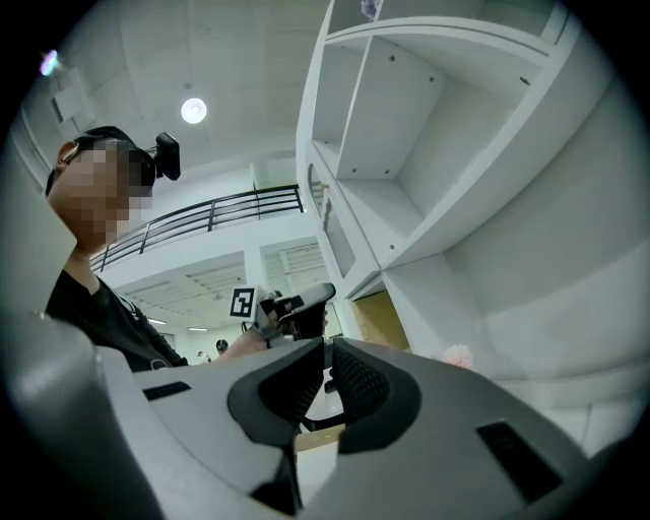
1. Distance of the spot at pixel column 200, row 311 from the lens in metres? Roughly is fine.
3.6
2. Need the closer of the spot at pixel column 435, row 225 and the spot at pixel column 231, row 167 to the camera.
spot at pixel column 435, row 225
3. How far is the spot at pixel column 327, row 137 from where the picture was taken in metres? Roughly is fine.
0.6
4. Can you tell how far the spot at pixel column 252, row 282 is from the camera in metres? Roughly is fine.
1.8
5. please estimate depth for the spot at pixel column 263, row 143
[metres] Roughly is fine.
2.9
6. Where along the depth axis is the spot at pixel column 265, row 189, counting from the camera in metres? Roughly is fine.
2.7
